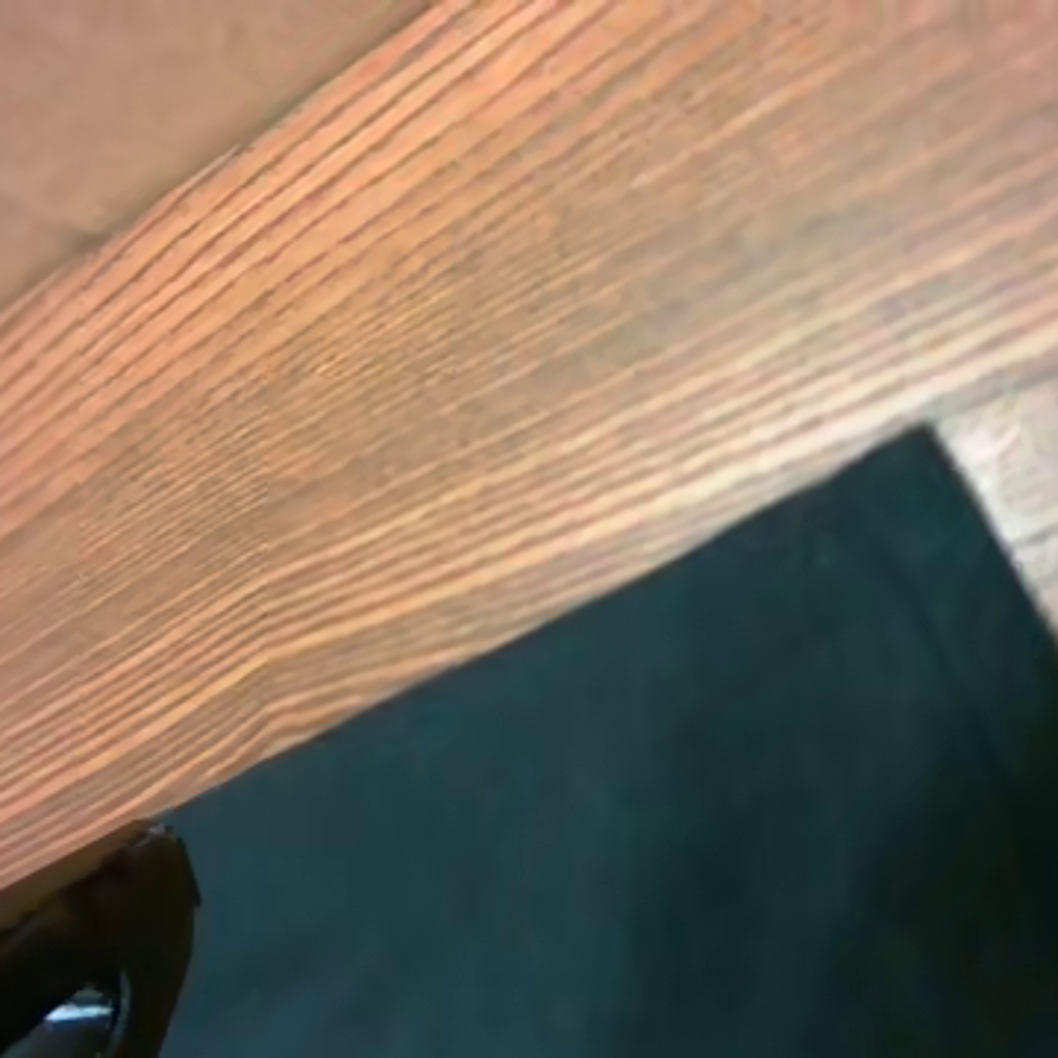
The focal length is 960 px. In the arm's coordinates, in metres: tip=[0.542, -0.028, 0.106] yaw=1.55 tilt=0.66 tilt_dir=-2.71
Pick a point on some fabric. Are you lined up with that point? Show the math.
Fabric: pixel (697, 836)
Where the gripper would land if lowered straight down: (808, 770)
Error right in the image ≈ -0.025 m
Error up in the image ≈ -0.015 m
Image right, in the arm's axes = (cos(yaw), sin(yaw)) = (cos(1.55), sin(1.55)) = (0.021, 1.000)
Image up, in the arm's axes = (-sin(yaw), cos(yaw)) = (-1.000, 0.021)
Move = error right × image right + error up × image up = -0.025 × (0.021, 1.000) + (-0.015) × (-1.000, 0.021) = (0.014, -0.025) m
Target = tip + move = (0.542, -0.028) + (0.014, -0.025) = (0.556, -0.053) m
Length of the move = √(0.014² + (-0.025)²) = 0.029 m
Lined up (within 0.02 m)? 0.029 ≥ 0.02, so no
